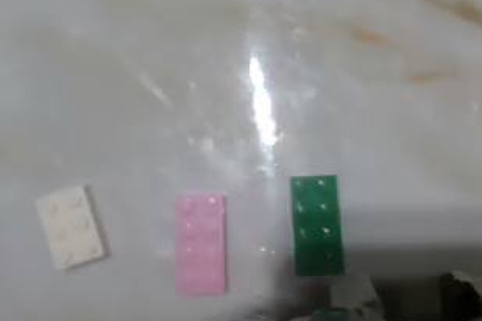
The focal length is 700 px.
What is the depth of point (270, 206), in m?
0.240
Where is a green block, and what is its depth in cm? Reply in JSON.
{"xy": [318, 226], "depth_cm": 23.5}
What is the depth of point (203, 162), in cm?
24.1
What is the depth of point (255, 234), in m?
0.240
